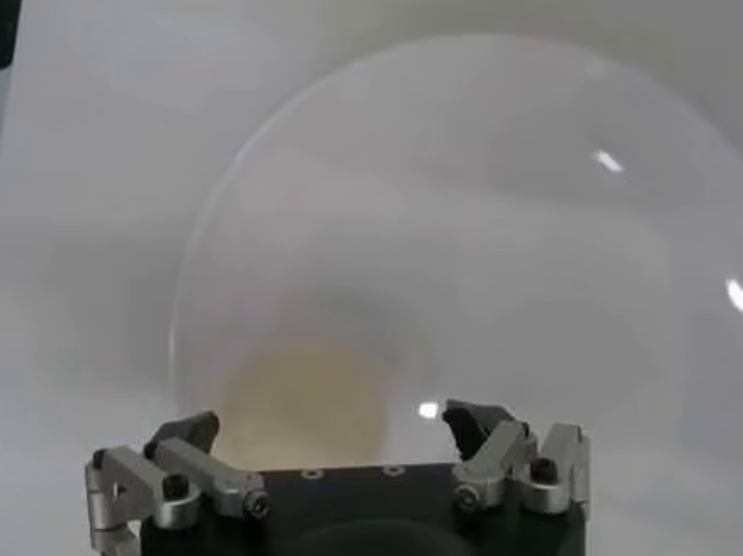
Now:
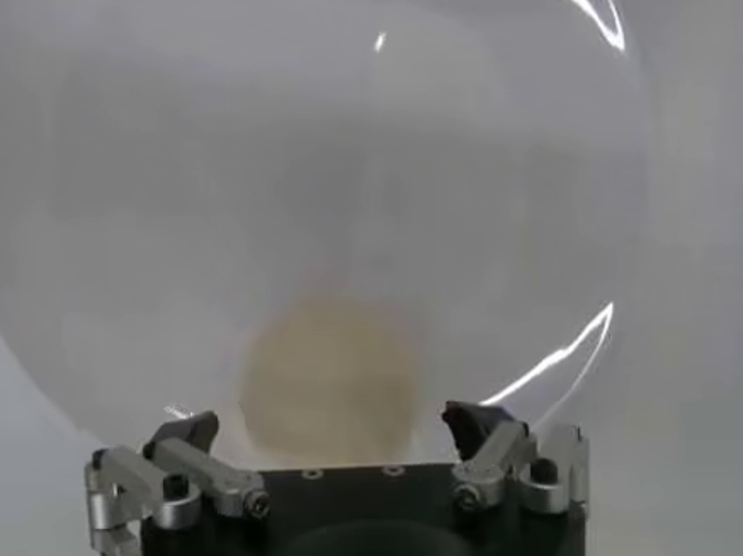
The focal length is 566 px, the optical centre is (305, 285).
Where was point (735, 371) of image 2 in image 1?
out of view
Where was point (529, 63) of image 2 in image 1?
[666, 244]
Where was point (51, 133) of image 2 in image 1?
[237, 328]
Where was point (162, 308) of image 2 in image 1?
hidden
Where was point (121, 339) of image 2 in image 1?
hidden
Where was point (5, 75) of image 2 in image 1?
[200, 282]
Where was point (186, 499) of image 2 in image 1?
on the gripper
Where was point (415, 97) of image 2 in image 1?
[556, 280]
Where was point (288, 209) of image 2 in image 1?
[440, 387]
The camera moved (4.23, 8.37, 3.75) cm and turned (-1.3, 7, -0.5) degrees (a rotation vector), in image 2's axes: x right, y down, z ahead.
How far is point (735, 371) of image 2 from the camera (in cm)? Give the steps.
Match in image 1: out of view, so can't triangulate
Estimated depth ≈ 31.2 cm
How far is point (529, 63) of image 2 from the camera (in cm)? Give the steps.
Match in image 1: (666, 244)
Lens distortion: small
Without the rotation = (666, 244) rotated by (1.3, -7, 0.5) degrees = (576, 237)
Disparity in y = 237 - 63 = 174 px
Pixels from centre = 237 - 285 = -48 px
Depth = (focal length · move down - pixels from centre · move ahead) / disparity = (566 · 8.37 - (-48) · 3.75) / 174 = (4737.42 - (-180)) / 174 = 4917.42 / 174 = 28.3 cm
